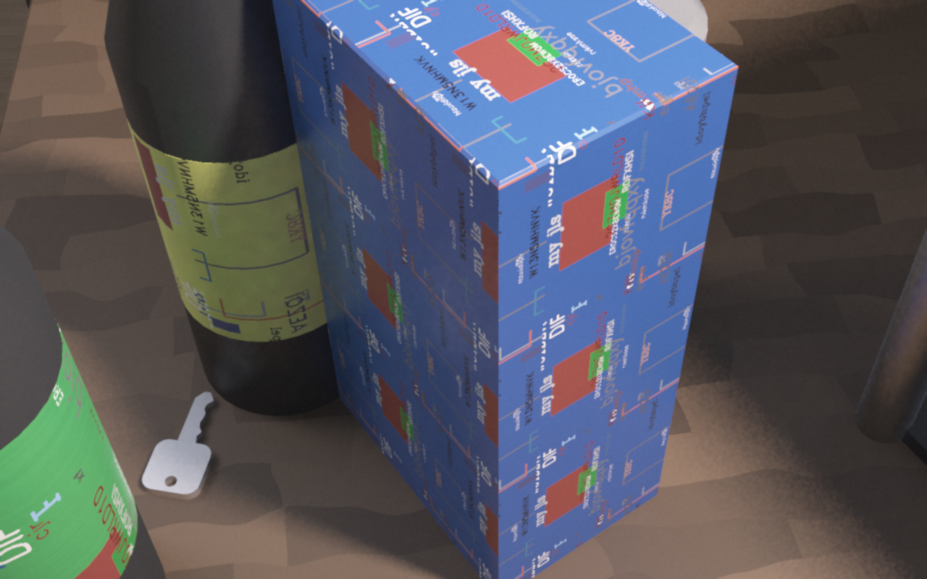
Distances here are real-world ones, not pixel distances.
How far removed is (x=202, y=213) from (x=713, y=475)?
0.18 meters

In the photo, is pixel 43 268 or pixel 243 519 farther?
pixel 43 268

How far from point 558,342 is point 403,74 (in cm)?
7.3

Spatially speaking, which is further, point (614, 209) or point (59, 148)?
point (59, 148)

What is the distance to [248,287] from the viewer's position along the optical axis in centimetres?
35.2

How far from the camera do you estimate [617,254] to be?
0.884 ft

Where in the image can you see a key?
(182, 457)

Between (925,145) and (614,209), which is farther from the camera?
(925,145)

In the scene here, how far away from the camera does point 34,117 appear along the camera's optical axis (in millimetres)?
506

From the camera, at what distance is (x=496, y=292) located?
251 millimetres

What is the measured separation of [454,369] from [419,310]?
0.055 ft

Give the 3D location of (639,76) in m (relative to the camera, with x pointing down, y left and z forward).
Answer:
(-0.044, -0.036, 0.248)

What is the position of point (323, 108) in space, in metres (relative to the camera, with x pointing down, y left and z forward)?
(-0.044, 0.034, 0.289)

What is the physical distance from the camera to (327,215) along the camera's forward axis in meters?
0.32

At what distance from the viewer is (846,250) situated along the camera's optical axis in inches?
17.55

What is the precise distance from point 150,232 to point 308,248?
134 mm

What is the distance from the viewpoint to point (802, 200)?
1.520 feet

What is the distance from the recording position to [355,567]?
36.4 centimetres
